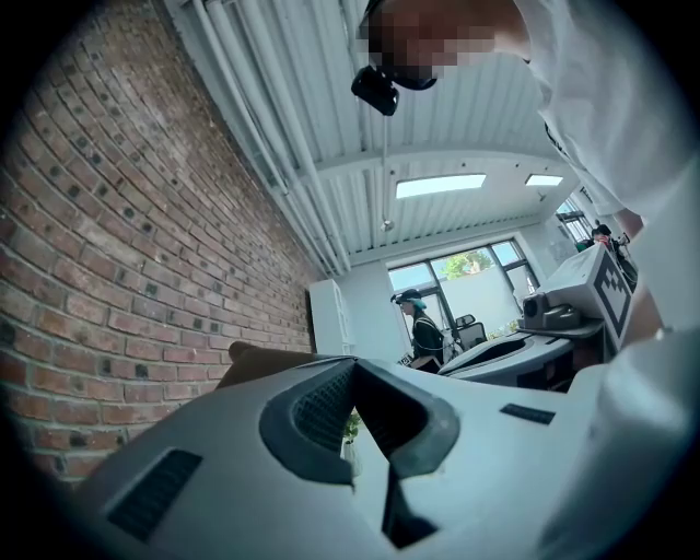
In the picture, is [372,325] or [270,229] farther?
[372,325]

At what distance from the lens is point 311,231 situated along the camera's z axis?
6.507 feet

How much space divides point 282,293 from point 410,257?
2.707m

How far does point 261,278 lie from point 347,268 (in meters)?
2.058

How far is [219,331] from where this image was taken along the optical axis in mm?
559

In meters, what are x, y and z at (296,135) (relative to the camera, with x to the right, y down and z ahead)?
(-0.393, -1.043, 0.939)

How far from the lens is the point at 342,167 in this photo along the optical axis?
1.452m

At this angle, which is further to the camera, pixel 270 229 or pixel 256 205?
pixel 270 229

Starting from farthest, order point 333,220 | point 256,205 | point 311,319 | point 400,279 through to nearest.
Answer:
point 400,279 > point 333,220 > point 311,319 > point 256,205

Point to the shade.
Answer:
(257,356)

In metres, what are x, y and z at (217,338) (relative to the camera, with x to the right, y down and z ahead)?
(-0.539, 0.239, 0.536)

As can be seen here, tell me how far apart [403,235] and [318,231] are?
184.5 cm

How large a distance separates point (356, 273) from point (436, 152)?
2350 millimetres

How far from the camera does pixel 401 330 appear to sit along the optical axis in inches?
104.99

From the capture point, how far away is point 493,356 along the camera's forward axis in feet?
0.386

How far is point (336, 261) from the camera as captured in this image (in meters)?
2.663

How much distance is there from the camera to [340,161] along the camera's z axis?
147.2cm

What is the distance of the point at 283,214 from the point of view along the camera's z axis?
1.613 metres
